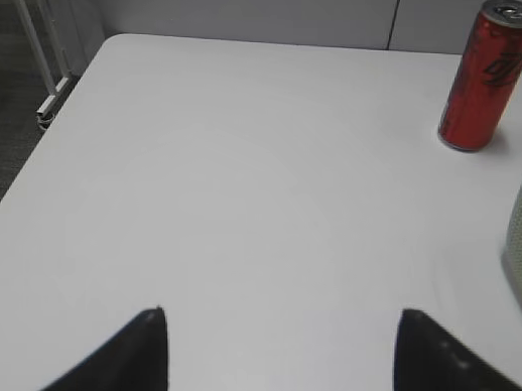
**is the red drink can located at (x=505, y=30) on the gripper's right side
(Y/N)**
Y

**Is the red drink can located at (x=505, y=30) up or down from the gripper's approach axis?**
up

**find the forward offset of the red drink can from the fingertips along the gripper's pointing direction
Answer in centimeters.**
36.2

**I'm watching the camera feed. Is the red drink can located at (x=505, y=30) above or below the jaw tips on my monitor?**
above

